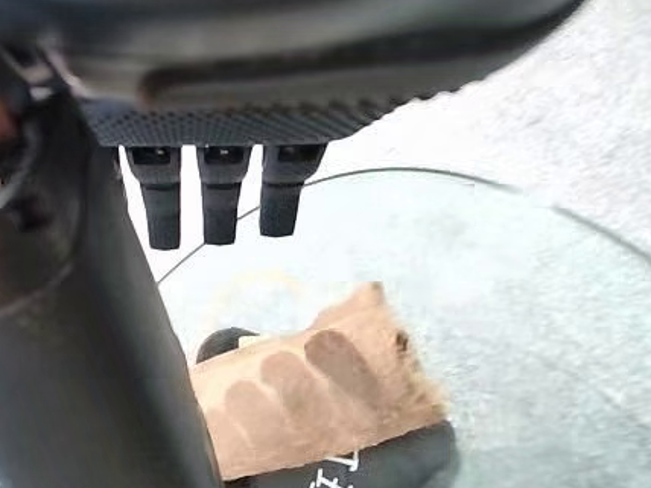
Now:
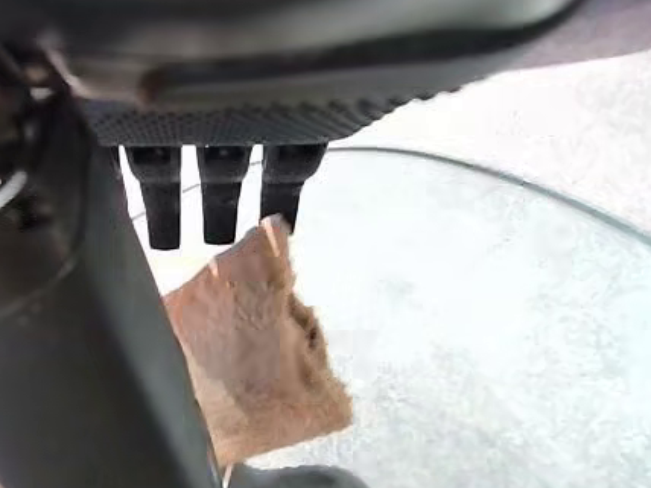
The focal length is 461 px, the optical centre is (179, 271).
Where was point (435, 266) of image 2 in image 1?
[485, 203]
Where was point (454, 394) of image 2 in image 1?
[515, 325]
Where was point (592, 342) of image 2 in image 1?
[643, 263]
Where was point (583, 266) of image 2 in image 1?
[630, 189]
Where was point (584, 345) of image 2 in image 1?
[636, 267]
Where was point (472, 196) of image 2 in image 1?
[515, 126]
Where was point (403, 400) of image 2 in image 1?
[468, 336]
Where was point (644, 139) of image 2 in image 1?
out of view
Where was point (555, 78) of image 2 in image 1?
out of view
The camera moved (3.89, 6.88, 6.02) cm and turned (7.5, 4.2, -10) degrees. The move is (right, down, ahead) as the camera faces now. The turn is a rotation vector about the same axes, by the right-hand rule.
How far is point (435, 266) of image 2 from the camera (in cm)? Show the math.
Match in image 1: (485, 203)
Lens distortion: small
Without the rotation = (485, 203) rotated by (-7.5, -4.2, 10) degrees = (439, 314)
Shift in y = 314 − 266 = 48 px
Pixels from centre = 314 − 271 = 43 px
Depth = (focal length × move down − pixels from centre × move ahead) / shift = (461 × 6.88 − 43 × 6.02) / 48 = (3171.68 − 258.86) / 48 = 2912.82 / 48 = 60.7 cm
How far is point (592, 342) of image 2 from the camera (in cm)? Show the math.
Match in image 1: (643, 263)
Lens distortion: small
Without the rotation = (643, 263) rotated by (-7.5, -4.2, 10) degrees = (576, 396)
Shift in y = 396 − 342 = 54 px
Pixels from centre = 396 − 271 = 125 px
Depth = (focal length × move down − pixels from centre × move ahead) / shift = (461 × 6.88 − 125 × 6.02) / 54 = (3171.68 − 752.5) / 54 = 2419.18 / 54 = 44.8 cm
